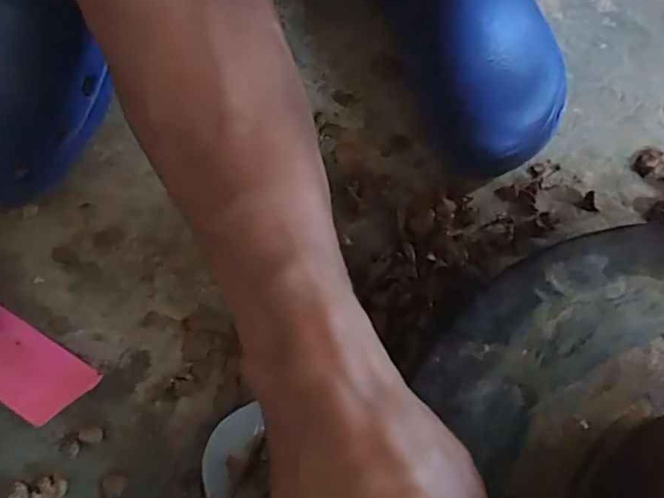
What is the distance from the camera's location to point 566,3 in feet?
1.621

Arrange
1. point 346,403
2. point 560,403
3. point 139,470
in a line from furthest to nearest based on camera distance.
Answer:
point 139,470 → point 560,403 → point 346,403

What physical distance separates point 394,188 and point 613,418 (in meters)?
0.210

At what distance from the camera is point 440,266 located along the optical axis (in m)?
0.391

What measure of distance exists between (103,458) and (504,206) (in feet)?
1.062

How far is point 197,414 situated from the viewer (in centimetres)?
34.5

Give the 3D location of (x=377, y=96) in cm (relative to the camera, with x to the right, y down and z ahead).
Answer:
(3.5, -11.9, 44.8)

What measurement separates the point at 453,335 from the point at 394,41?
26.1 centimetres

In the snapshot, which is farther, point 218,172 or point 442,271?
point 442,271

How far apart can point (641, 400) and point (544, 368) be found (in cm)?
4.9

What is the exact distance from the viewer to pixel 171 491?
0.322 meters

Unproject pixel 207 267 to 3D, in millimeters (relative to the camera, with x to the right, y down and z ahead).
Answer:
(-86, 13, 379)

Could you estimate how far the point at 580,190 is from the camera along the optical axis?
1.408 feet

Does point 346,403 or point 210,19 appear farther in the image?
point 210,19

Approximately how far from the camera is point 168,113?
0.220m

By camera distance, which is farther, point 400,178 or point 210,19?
point 400,178

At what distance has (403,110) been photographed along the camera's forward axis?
43.4 centimetres

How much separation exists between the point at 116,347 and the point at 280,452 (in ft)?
0.680

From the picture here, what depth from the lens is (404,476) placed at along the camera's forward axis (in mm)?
164

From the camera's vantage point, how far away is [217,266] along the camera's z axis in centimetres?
21.1

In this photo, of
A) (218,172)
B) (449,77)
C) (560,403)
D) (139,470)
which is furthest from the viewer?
(449,77)

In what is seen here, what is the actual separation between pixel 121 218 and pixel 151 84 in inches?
7.45

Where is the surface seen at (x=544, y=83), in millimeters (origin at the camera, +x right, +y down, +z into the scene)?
(148, -116, 409)
